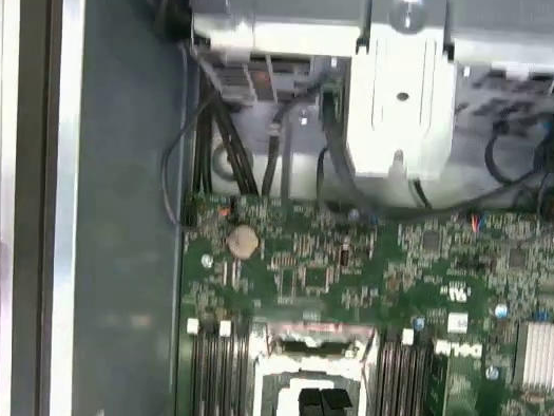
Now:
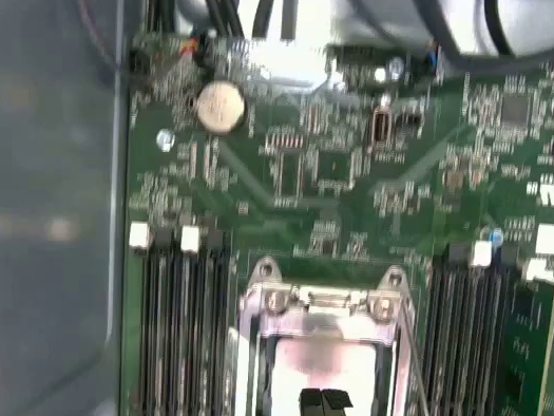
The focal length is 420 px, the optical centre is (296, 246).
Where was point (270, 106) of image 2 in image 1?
[274, 239]
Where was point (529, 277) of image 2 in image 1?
[437, 351]
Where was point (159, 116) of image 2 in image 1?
[203, 246]
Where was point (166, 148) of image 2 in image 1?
[207, 265]
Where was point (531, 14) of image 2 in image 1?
[441, 174]
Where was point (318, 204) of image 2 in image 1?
[306, 301]
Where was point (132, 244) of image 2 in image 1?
[188, 331]
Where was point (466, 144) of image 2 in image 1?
[401, 262]
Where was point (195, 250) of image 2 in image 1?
[228, 335]
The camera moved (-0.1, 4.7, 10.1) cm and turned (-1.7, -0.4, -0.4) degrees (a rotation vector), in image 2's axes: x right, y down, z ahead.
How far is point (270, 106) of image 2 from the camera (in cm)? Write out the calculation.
Match in image 1: (274, 239)
Lens distortion: small
With the camera's turn undone = (274, 239) rotated by (1.7, 0.4, 0.4) degrees = (277, 226)
Disparity in y = 226 − 106 = 120 px
Pixels from centre = 226 − 246 = -20 px
Depth = (focal length × move down − pixels from centre × move ahead) / disparity = (420 × 4.7 − (-20) × 10.1) / 120 = (1974 − (-202)) / 120 = 2176 / 120 = 18.1 cm
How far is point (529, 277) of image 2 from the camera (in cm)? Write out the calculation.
Match in image 1: (437, 351)
Lens distortion: small
With the camera's turn undone = (437, 351) rotated by (1.7, 0.4, 0.4) degrees = (439, 339)
Disparity in x = 439 − 529 = -90 px
Pixels from centre = 439 − 296 = 143 px
Depth = (focal length × move right − pixels from centre × move ahead) / disparity = (420 × (-0.1) − 143 × 10.1) / (-90) = (-42 − 1444.3) / (-90) = -1486.3 / (-90) = 16.5 cm
